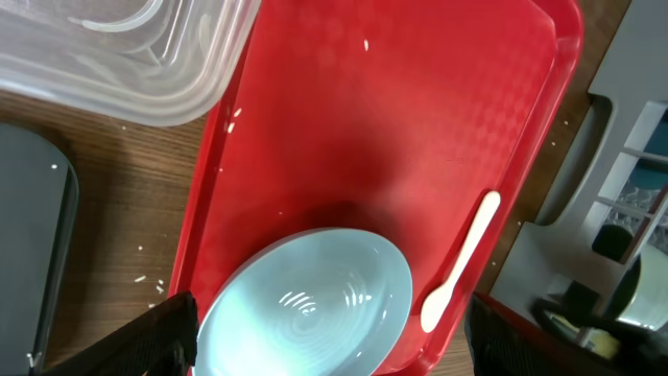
Point 244,278 has a depth from the camera of 23.2 cm.
Comparing point 16,180 and point 427,163, the smaller distance from the camera belongs to point 16,180.
Between point 179,319 and point 422,141, the more distant from the lens is point 422,141.
Of point 628,322 and point 29,154, the more distant from the viewpoint is point 628,322.
The straight-line distance between point 628,322 and point 422,141 is 26.3 cm.
Going straight from point 427,163 to point 16,180 covers 26.4 cm.
